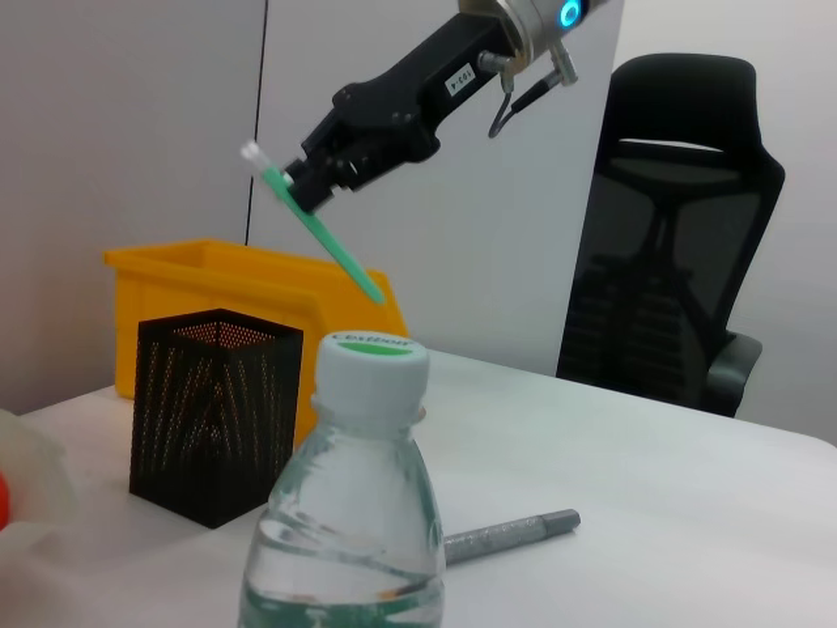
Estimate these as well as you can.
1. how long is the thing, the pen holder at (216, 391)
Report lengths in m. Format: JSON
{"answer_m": 0.143}
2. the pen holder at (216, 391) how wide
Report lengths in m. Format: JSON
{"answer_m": 0.096}
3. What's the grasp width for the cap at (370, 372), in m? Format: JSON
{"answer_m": 0.030}
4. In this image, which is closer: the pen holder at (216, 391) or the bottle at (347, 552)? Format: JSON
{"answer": "bottle"}
